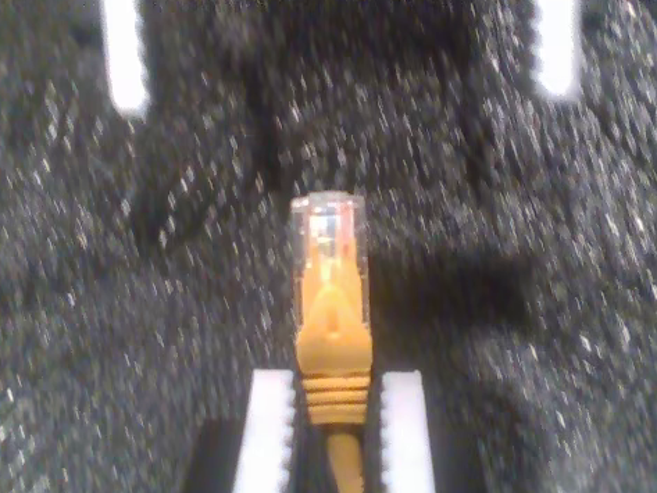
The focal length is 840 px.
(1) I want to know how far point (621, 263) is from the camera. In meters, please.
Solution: Around 0.411 m.
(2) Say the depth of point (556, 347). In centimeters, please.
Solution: The depth is 40.9 cm.
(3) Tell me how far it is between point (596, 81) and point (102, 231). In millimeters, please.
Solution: ~271 mm
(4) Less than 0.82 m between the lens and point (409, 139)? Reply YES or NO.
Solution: YES
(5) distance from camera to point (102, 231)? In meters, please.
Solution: 0.459 m.
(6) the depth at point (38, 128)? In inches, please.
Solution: Approximately 18.8 in.
